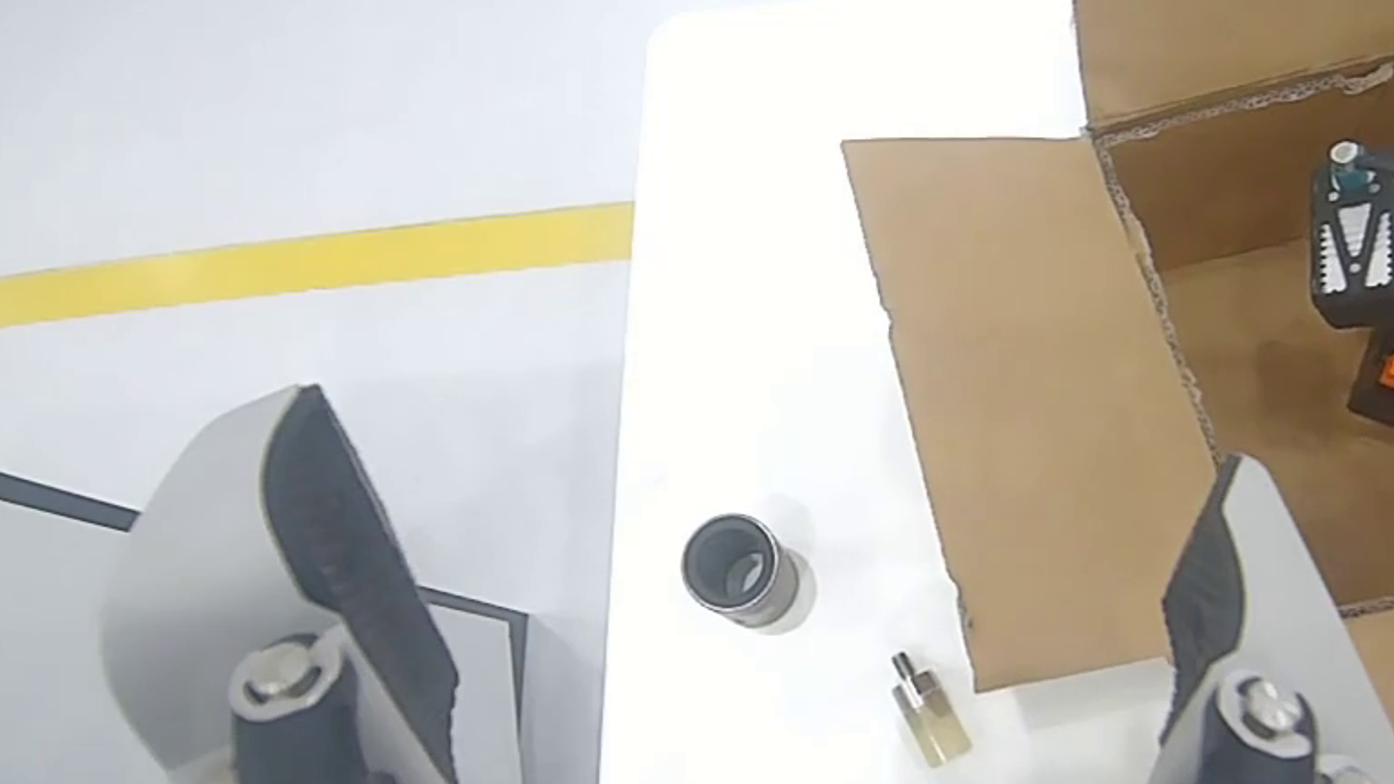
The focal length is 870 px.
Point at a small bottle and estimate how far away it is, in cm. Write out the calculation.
Location: (922, 701)
Endpoints: (896, 654), (952, 758)
Size in the image = √((952 - 896)² + (758 - 654)²) = 118 px
Real size ≈ 6.2 cm
Depth = focal length · real size / size in the image = 870 · 6.2 / 118 = 45.7 cm
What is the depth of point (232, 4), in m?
1.585
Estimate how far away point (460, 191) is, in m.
1.380
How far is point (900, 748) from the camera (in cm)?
47.0
